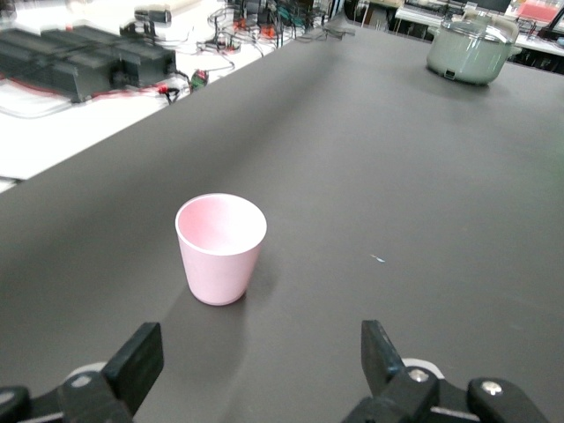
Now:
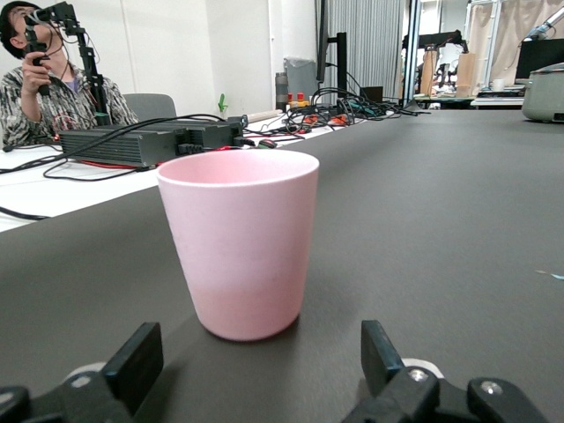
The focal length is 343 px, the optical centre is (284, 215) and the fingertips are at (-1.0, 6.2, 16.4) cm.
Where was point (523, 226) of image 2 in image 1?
[378, 217]
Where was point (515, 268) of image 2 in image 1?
[361, 253]
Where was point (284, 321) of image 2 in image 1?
[240, 293]
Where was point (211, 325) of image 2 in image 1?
[199, 294]
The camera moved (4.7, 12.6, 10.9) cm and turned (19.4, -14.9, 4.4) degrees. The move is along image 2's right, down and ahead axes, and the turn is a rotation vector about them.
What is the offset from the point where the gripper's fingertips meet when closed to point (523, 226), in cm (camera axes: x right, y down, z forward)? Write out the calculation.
Same point in image 1: (378, 217)
Lens distortion: small
Without the rotation = (378, 217) rotated by (-19.4, 14.9, -4.4) degrees = (499, 334)
Shift in y = 334 - 226 = 108 px
Pixels from centre = 334 - 215 = 119 px
Depth = (focal length * move down - pixels from centre * move ahead) / shift = (343 * 12.6 - 119 * 10.9) / 108 = (4321.8 - 1297.1) / 108 = 3024.7 / 108 = 28.0 cm
Right of the camera ~ 19.7 cm
Down from the camera ~ 1.0 cm
Offset = (right, down, depth) - fingertips = (19.7, 1.0, 28.0) - (-1.0, 6.2, 16.4) = (20.7, -5.2, 11.6) cm
Between the fingers? no
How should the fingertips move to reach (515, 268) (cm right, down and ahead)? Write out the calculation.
Same point in image 1: (361, 253)
Lens distortion: small
Without the rotation = (361, 253) rotated by (-19.4, 14.9, -4.4) degrees = (487, 381)
Shift in y = 381 - 268 = 113 px
Pixels from centre = 381 - 215 = 166 px
Depth = (focal length * move down - pixels from centre * move ahead) / shift = (343 * 12.6 - 166 * 10.9) / 113 = (4321.8 - 1809.4) / 113 = 2512.4 / 113 = 22.2 cm
Right of the camera ~ 15.1 cm
Down from the camera ~ 3.5 cm
Offset = (right, down, depth) - fingertips = (15.1, 3.5, 22.2) - (-1.0, 6.2, 16.4) = (16.1, -2.7, 5.8) cm
Between the fingers? no
